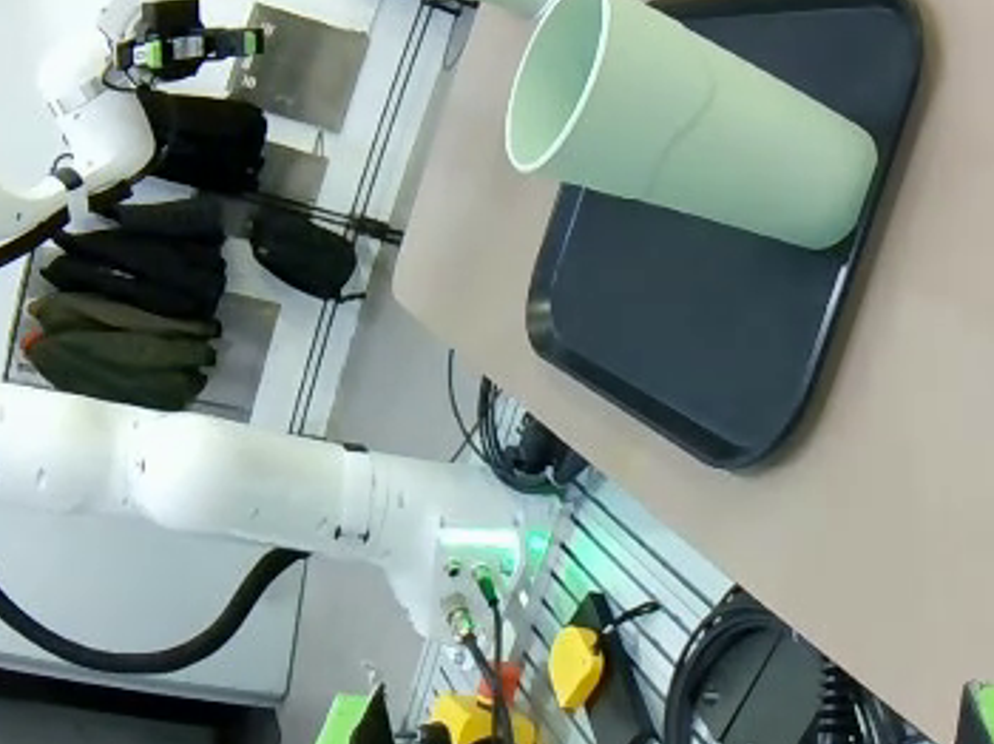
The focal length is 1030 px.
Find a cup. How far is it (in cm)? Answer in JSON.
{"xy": [634, 109], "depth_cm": 39.3}
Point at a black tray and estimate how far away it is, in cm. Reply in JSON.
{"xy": [697, 322], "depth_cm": 57.8}
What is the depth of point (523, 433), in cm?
99.2
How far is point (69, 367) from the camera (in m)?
3.648
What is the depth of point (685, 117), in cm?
40.6
